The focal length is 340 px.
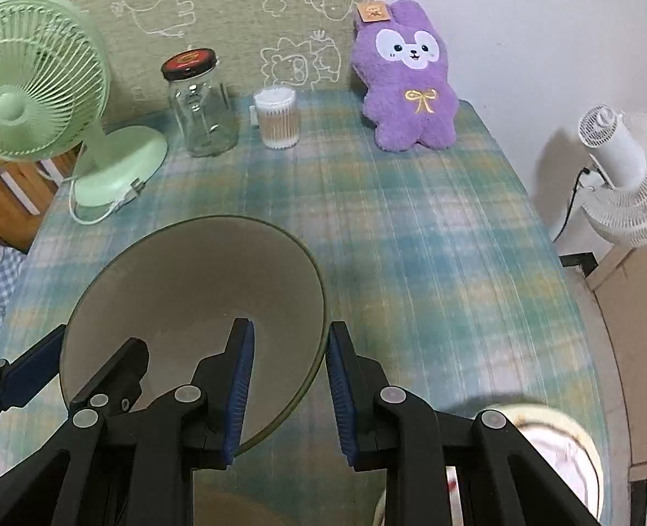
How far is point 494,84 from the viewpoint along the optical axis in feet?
1.637

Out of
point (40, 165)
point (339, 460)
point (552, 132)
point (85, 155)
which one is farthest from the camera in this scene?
point (552, 132)

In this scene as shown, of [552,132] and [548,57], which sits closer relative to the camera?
[548,57]

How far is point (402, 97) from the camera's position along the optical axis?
1.256 ft

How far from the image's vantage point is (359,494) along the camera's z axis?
0.732 ft

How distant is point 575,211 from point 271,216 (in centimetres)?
62.4

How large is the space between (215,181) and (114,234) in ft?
0.489

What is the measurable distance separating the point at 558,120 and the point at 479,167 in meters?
0.382

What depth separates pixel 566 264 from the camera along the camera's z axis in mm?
1131

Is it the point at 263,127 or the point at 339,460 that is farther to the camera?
the point at 263,127

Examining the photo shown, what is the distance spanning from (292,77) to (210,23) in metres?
0.160

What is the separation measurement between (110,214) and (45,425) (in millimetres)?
287

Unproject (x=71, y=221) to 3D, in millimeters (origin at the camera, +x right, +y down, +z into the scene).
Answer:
(-360, -56, 381)

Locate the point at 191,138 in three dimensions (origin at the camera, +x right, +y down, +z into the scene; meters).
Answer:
(-0.173, -0.166, 0.402)

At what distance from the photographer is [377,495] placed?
0.222 m

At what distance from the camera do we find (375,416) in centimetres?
7.8

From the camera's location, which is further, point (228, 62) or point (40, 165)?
point (40, 165)

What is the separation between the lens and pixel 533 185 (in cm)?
73.1

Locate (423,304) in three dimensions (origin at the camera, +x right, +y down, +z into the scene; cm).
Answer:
(9.6, 4.0, 31.3)

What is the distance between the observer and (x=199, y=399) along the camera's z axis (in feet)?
0.248

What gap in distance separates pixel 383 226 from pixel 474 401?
0.206m

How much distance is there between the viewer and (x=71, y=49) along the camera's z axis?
0.662 ft

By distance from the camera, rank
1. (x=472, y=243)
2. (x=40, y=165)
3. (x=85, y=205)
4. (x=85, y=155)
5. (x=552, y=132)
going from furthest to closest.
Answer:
(x=552, y=132)
(x=40, y=165)
(x=85, y=155)
(x=85, y=205)
(x=472, y=243)
